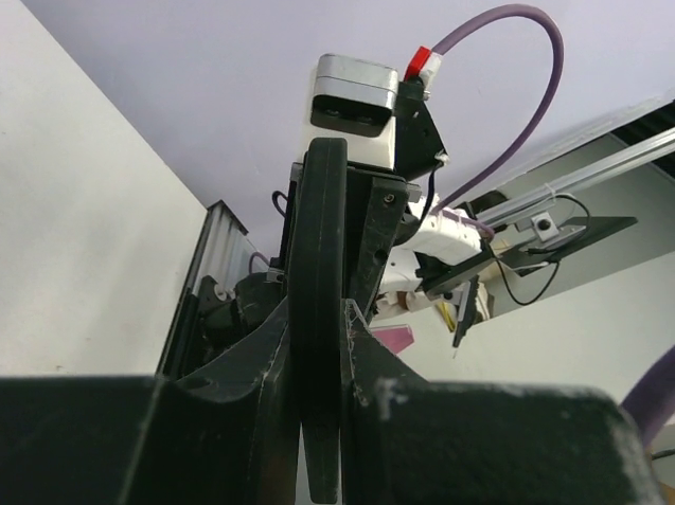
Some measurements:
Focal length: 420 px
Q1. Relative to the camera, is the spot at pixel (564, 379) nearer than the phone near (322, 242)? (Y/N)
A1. N.

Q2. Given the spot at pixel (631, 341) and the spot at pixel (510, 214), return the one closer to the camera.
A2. The spot at pixel (510, 214).

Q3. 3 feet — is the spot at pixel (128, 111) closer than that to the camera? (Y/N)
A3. Y.

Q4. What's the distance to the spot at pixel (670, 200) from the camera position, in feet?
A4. 8.8 feet.

